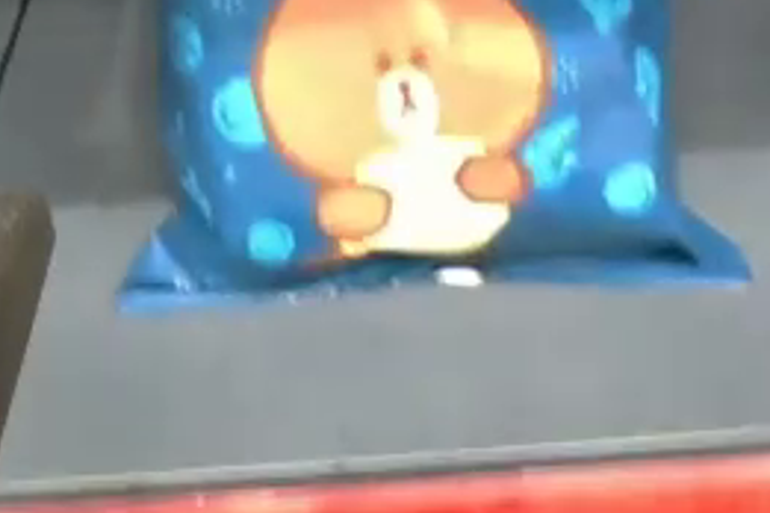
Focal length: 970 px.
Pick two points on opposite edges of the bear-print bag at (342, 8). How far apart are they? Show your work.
Real size ~ 15.6 cm
Opposite edges: (163, 12), (668, 2)
Size in the image = sqrt((668 - 163)**2 + (12 - 2)**2) = 505 px
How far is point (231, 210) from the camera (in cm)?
29.5
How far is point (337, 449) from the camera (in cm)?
29.1
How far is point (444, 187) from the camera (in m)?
0.290
